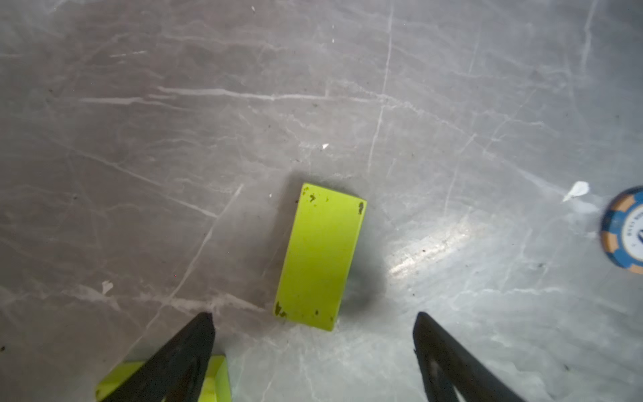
**how far in front of the tool tip is the lime green block seen at column 320, row 257, along the approach**
About 1.9 cm.

**How far left or right should I steer the arm to line up with the lime green block seen at column 320, row 257?**
Right by 0.4 cm.

**How far is the lime green block seen at column 320, row 257 displaced vertically from the end effector's aim, in the end effector frame?**
Up by 1.8 cm.

